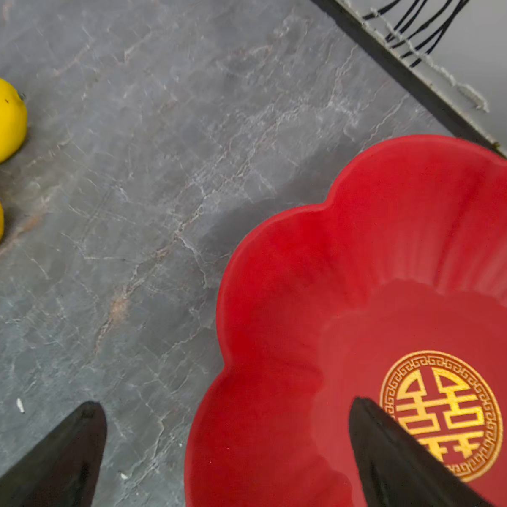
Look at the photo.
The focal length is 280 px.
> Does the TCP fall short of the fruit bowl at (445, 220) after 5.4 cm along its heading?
Yes.
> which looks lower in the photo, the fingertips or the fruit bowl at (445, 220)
In the photo, the fingertips appear lower than the fruit bowl at (445, 220).
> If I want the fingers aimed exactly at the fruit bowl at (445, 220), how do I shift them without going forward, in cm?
To aim the arm at the fruit bowl at (445, 220), jog it 13 cm right and 3 cm up.
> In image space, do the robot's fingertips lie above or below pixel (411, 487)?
In the picture, the robot's fingertips are above pixel (411, 487).
